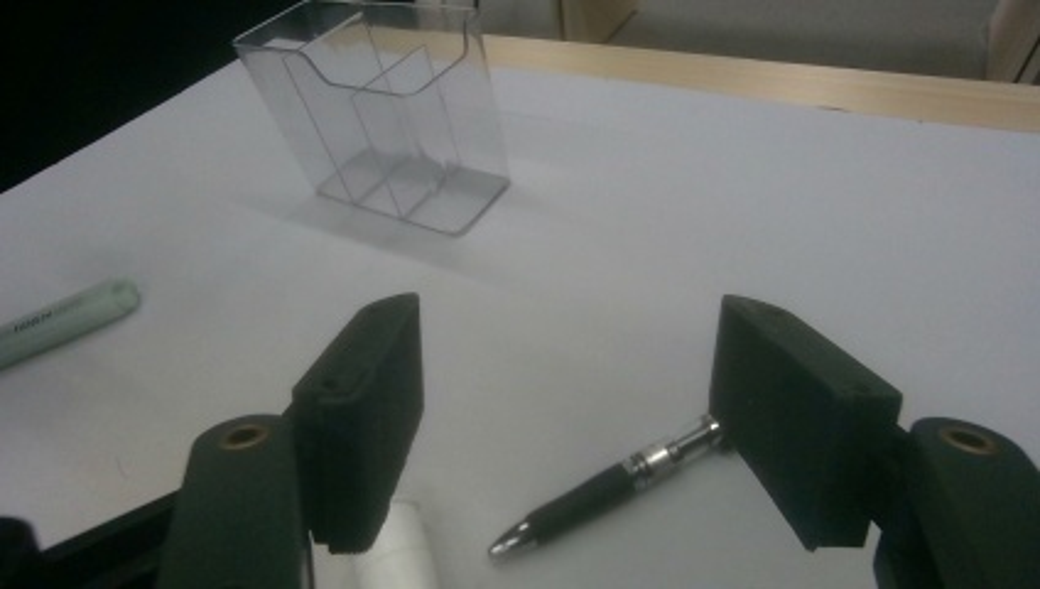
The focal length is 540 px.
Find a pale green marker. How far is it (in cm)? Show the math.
Pixel: (84, 312)
Edge pixels: (56, 302), (72, 337)
Size in pixels = √((72 - 56)² + (337 - 302)²) = 38 px
True size ≈ 2.2 cm
Distance = focal length · true size / size in pixels = 540 · 2.2 / 38 = 31.3 cm
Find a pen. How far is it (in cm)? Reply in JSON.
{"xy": [629, 477], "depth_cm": 18.5}
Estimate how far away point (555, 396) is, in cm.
22.4
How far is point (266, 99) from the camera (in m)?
0.304
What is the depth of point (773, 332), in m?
0.082
